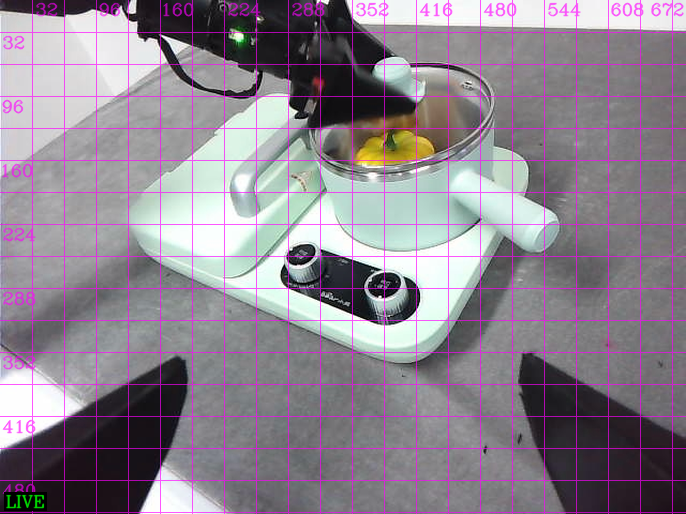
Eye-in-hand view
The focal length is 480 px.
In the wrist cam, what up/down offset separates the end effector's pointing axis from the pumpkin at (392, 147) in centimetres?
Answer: Up: 0.5 cm
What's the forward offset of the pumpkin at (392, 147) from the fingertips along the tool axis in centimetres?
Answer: 34.2 cm
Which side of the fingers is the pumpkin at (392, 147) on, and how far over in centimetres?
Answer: Right: 3.7 cm
